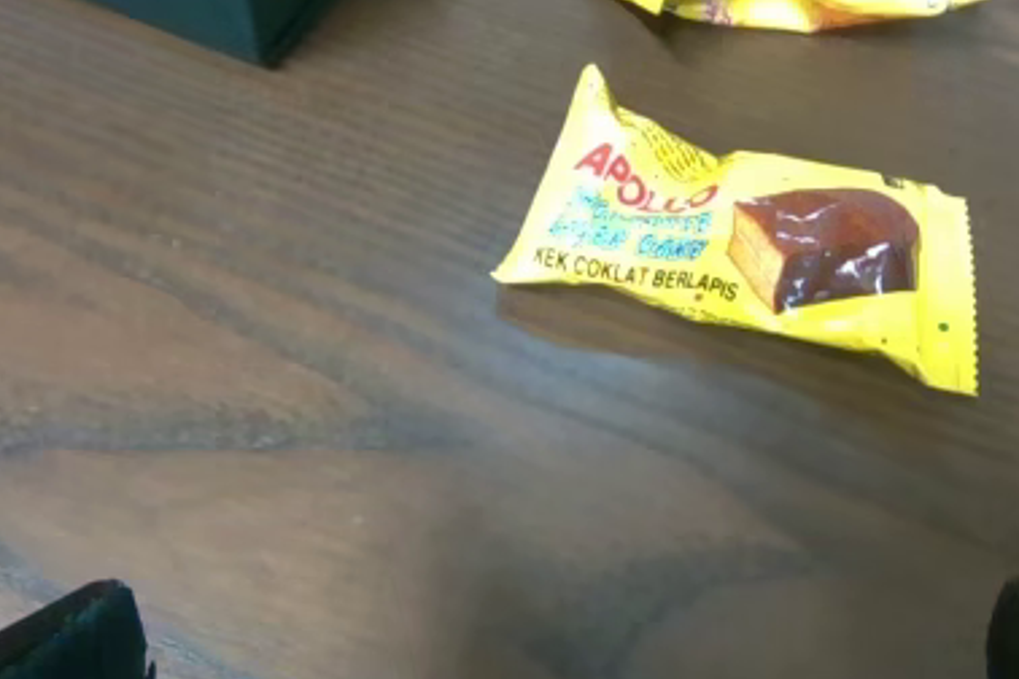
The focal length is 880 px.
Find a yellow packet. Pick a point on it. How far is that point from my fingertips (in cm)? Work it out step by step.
Where the fingertips would meet: at (551, 648), depth ≈ 9.5 cm
Yellow packet: at (815, 251), depth ≈ 19.5 cm
Forward = object depth − fingertip depth = 19.5 − 9.5 = 10.0 cm
Right of the fingertips ≈ 5.9 cm
Down from the fingertips ≈ -5.2 cm
Distance = √(forward² + right² + down²) = √(10.0² + 5.9² + (-5.2)²) = 12.7 cm
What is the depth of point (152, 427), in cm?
18.1
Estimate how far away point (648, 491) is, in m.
0.19
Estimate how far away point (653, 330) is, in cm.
20.9
